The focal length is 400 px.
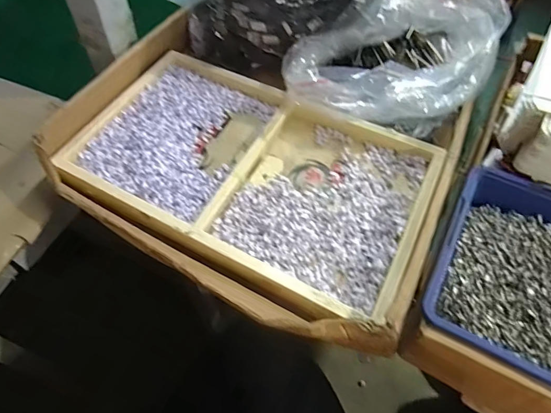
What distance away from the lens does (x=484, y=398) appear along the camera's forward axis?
0.29 meters

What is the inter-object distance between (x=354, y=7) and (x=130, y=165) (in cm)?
28.6

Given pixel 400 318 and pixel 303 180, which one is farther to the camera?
pixel 303 180

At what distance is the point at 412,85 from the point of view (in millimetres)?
365

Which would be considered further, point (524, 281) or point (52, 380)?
point (52, 380)

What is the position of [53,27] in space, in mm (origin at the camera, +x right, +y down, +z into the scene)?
(-427, -345, 724)

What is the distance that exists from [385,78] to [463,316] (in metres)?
0.22

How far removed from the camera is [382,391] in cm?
98.2

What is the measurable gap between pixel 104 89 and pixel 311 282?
0.28 metres

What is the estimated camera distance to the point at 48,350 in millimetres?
571

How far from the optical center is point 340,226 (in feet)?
1.15

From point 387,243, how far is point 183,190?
0.19 metres

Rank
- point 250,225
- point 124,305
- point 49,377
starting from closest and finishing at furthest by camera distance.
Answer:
point 250,225 < point 49,377 < point 124,305

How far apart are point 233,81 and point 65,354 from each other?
0.47 metres

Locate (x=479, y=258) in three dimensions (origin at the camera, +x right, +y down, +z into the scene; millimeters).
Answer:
(149, 37, 305)

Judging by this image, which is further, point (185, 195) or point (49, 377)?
point (49, 377)

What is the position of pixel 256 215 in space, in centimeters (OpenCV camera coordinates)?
(-1.7, 0.8, 35.6)

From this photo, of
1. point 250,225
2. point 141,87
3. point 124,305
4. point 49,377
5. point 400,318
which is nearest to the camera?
point 400,318

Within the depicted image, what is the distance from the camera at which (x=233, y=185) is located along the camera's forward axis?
0.36 meters

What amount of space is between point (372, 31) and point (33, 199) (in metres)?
0.40

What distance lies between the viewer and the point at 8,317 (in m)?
0.51

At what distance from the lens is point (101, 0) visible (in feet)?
1.18

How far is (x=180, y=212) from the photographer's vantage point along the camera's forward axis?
35.3cm
